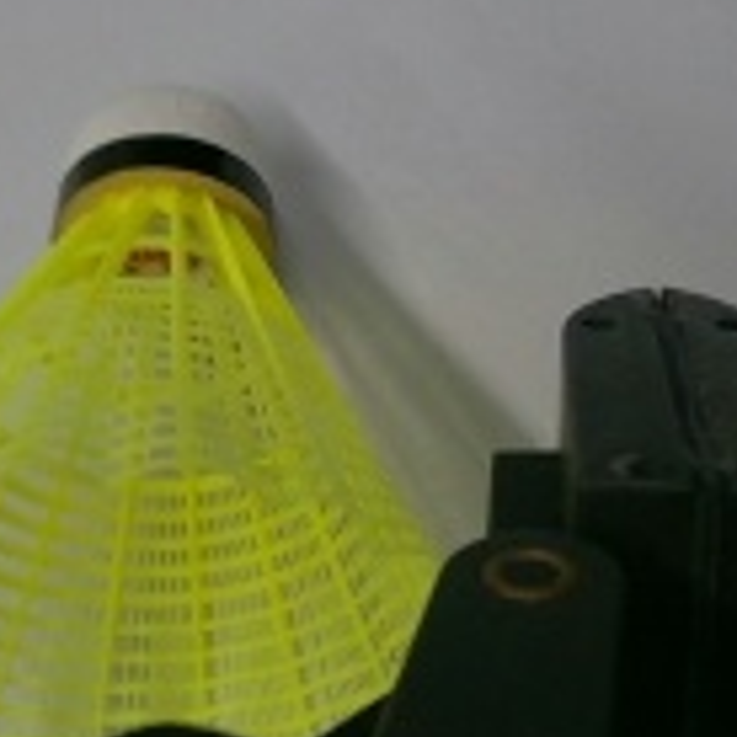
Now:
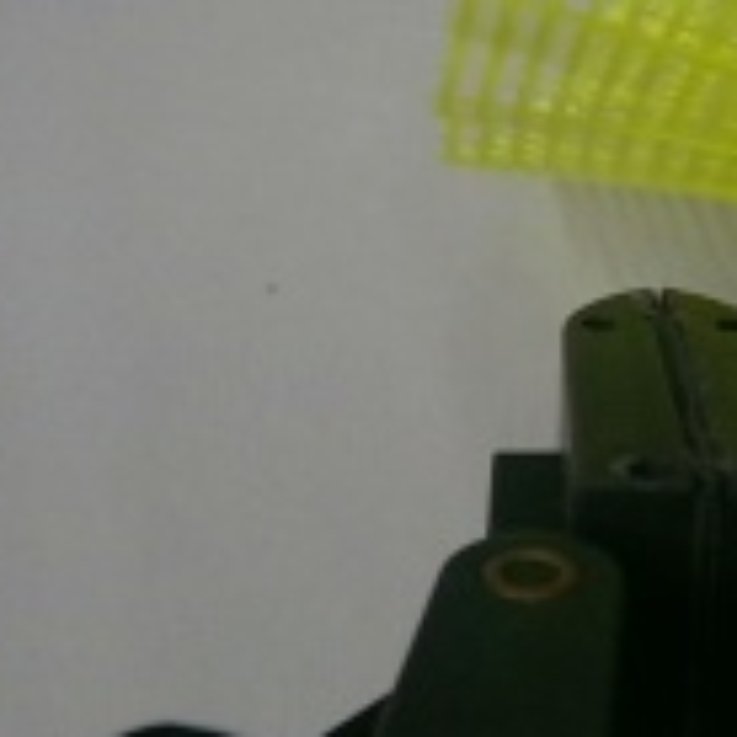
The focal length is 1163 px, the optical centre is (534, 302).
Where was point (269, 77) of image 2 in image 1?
out of view
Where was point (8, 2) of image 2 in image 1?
out of view
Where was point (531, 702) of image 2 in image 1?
on the gripper
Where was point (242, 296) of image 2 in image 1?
out of view
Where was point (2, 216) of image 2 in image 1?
out of view
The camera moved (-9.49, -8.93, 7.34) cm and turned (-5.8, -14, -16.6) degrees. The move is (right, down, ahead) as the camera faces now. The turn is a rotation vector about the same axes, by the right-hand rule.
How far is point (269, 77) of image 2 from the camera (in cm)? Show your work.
Match in image 1: out of view, so can't triangulate
Estimated depth: about 15.9 cm
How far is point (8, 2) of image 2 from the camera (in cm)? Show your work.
Match in image 1: out of view, so can't triangulate
Estimated depth: about 17.7 cm
